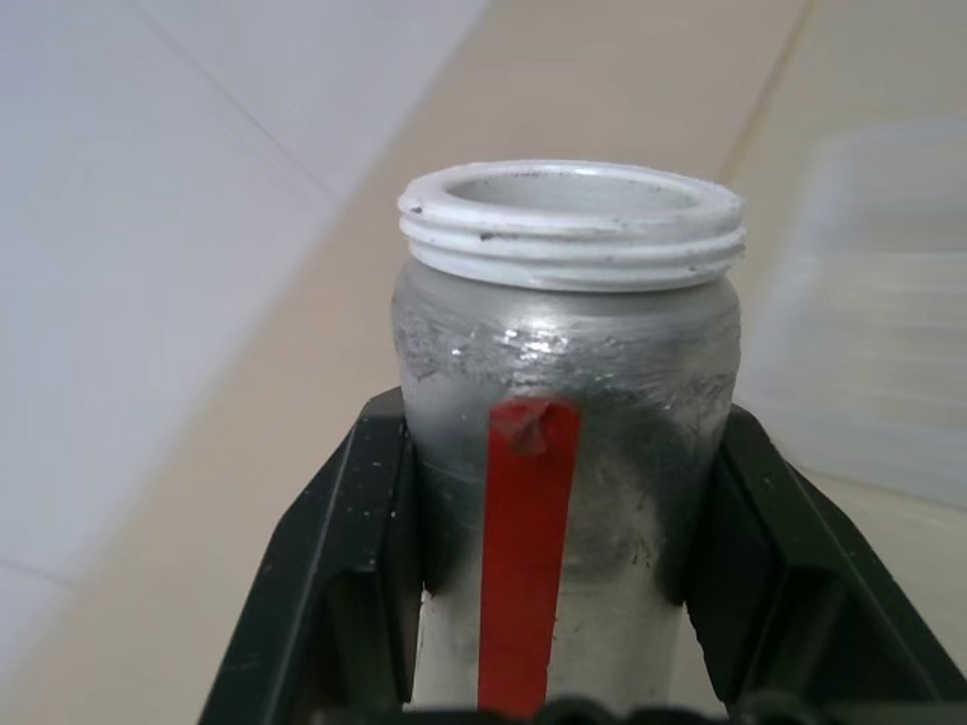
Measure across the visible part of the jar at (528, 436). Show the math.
Actual span ~ 3.6 cm
Opposite edges: (410, 432), (718, 444)
Span in pixels = sqrt((718 - 410)**2 + (444 - 432)**2) = 308 px
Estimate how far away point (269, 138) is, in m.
0.537
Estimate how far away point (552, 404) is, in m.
0.059
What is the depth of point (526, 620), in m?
0.069
